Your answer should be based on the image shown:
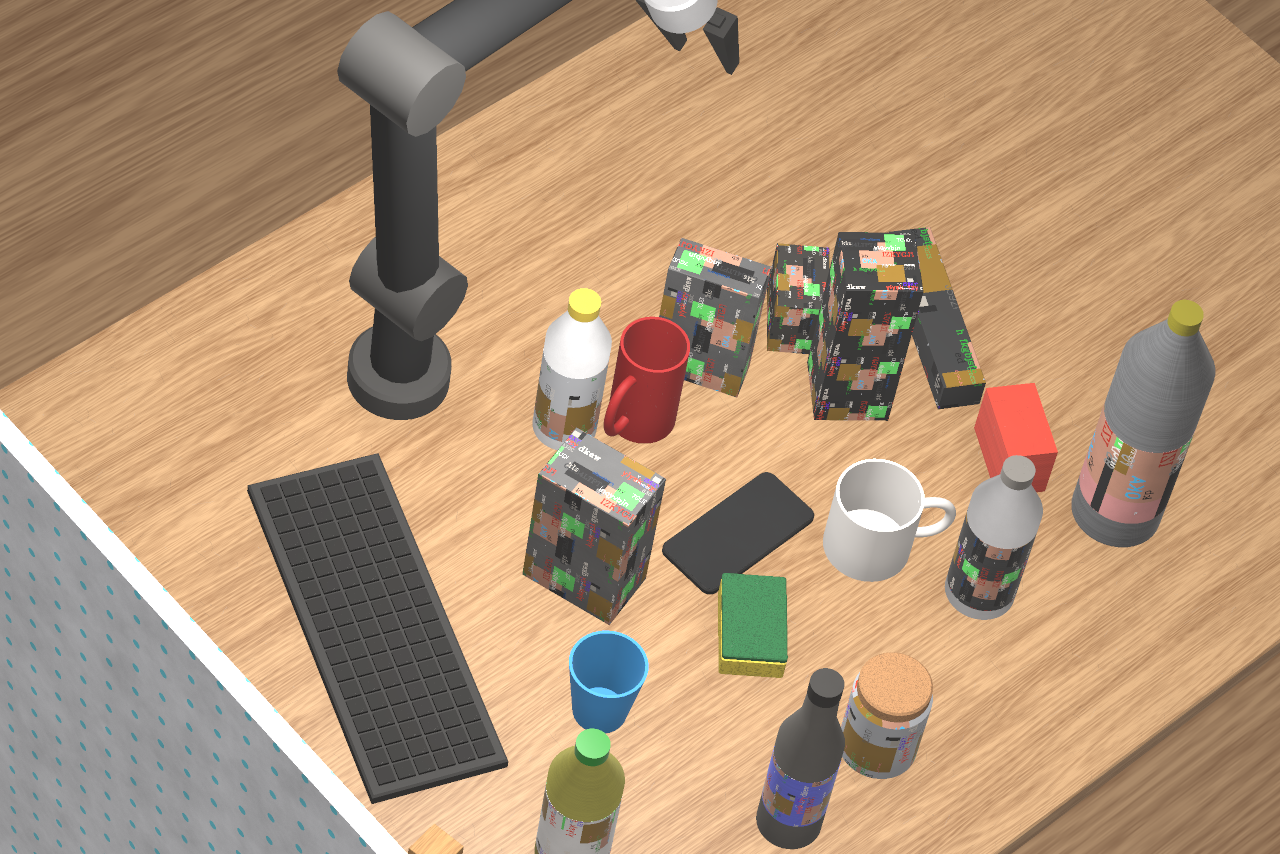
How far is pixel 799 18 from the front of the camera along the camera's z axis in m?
4.20

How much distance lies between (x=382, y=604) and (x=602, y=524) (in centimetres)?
22.9

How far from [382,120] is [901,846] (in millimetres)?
805

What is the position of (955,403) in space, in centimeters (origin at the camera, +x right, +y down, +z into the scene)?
(30.9, -2.3, 391.0)

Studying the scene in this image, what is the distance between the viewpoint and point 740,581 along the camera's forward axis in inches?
146.65

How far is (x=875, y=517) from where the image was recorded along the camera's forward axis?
150.47 inches

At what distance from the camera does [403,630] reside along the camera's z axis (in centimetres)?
367.3

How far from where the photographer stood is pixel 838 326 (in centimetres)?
376.8

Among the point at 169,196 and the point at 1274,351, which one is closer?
the point at 1274,351

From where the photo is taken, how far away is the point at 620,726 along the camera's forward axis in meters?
3.65

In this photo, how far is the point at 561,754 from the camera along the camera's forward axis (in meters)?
3.47

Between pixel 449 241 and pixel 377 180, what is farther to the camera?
pixel 449 241

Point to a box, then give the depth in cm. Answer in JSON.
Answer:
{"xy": [795, 296], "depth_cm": 388.2}

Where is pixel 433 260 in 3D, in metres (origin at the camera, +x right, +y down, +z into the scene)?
(-0.190, -0.153, 3.675)

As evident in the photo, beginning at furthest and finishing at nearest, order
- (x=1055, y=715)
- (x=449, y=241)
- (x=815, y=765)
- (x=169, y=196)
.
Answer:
1. (x=169, y=196)
2. (x=449, y=241)
3. (x=1055, y=715)
4. (x=815, y=765)

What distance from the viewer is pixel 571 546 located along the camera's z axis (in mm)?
3662

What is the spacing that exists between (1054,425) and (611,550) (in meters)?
0.53

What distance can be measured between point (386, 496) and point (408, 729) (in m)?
0.26
